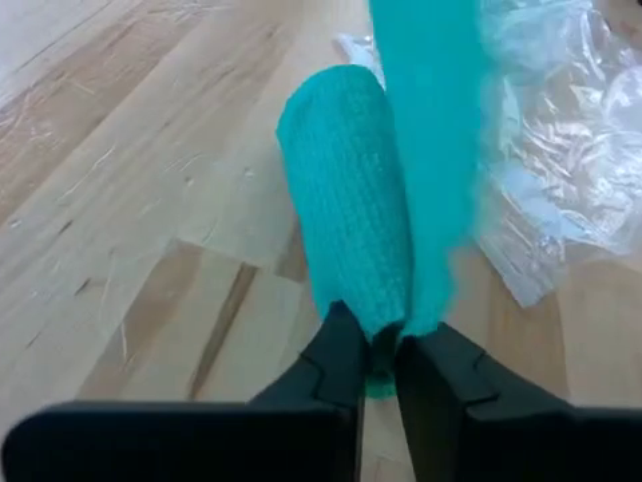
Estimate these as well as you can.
<question>I want to know how far the surface at [629, 351] is from the surface at [293, 431]. In centimetres, please. Round it. Answer in a sentence.</question>
<answer>The actual distance between the surface at [629, 351] and the surface at [293, 431] is close to 17 cm.</answer>
<question>Depth of the surface at [71, 394] from the viewer? In centimetres, please. Round it. Answer in a sentence.</question>
<answer>From the lens, the surface at [71, 394] is about 11 cm away.</answer>
<question>What's the depth to the surface at [324, 272]? In centimetres, please. Round it. Answer in a sentence.</question>
<answer>In this image, the depth of the surface at [324, 272] is roughly 11 cm.</answer>
<question>When you look at this picture and think about how far things are from the camera, which would you say is nearer, the surface at [68, 364] or the surface at [293, 431]? Answer in a sentence.</question>
<answer>The nearer to the camera, of the surface at [68, 364] and the surface at [293, 431], is the surface at [293, 431].</answer>
<question>Roughly how much farther back than the surface at [438, 438] is the surface at [629, 351]? In centimetres, please. Round it. Answer in a sentence.</question>
<answer>Behind the surface at [438, 438], at a greater camera distance, sits the surface at [629, 351], by 9 cm.</answer>
<question>Can you tell how far the surface at [157, 58] is from the camera? In centimetres, please. Round it. Answer in a sentence.</question>
<answer>In this image, the depth of the surface at [157, 58] is roughly 19 cm.</answer>
<question>What's the straight distance from the surface at [68, 364] over to the surface at [438, 438]? In centimetres, please. Round it. Answer in a sentence.</question>
<answer>The actual distance between the surface at [68, 364] and the surface at [438, 438] is close to 9 cm.</answer>
